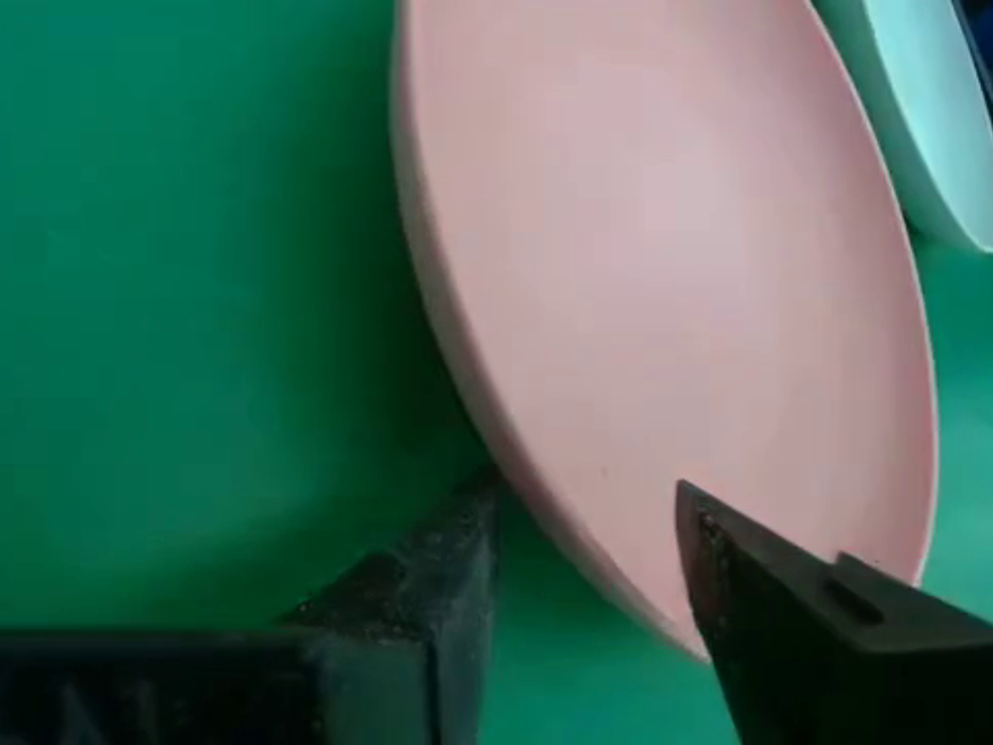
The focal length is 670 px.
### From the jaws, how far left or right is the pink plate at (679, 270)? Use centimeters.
About 3.3 cm to the right, I think.

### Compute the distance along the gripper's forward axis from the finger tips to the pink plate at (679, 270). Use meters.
0.079 m.

